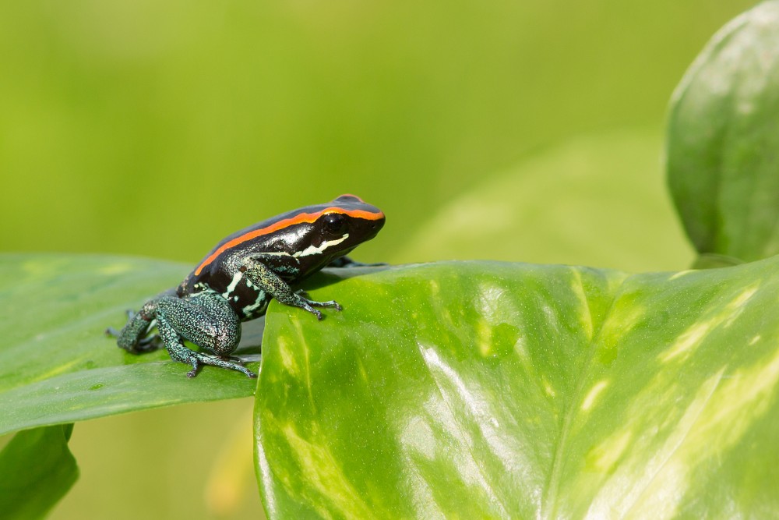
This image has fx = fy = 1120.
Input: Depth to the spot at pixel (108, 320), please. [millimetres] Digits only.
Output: 112
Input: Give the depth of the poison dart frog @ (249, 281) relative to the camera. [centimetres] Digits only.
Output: 11.4
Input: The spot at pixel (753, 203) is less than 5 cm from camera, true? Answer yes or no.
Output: no
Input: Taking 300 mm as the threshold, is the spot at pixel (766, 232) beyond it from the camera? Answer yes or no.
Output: no
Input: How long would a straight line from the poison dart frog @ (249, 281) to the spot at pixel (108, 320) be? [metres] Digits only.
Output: 0.014
